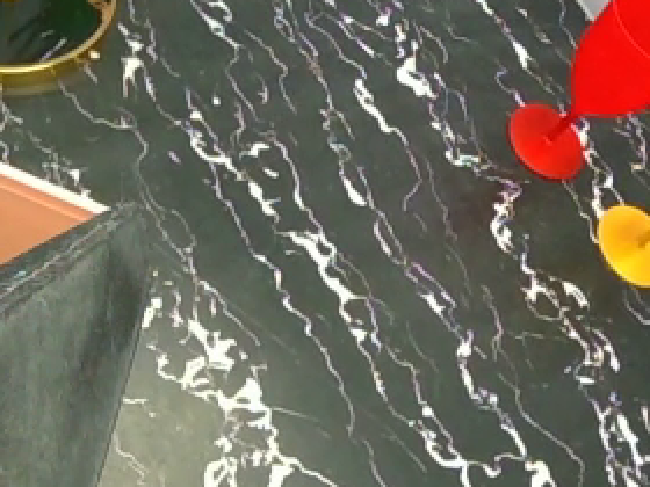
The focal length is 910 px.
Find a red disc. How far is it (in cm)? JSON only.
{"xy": [551, 149], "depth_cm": 78.7}
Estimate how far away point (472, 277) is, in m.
0.685
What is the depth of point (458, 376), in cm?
63.6
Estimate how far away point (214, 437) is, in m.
0.544
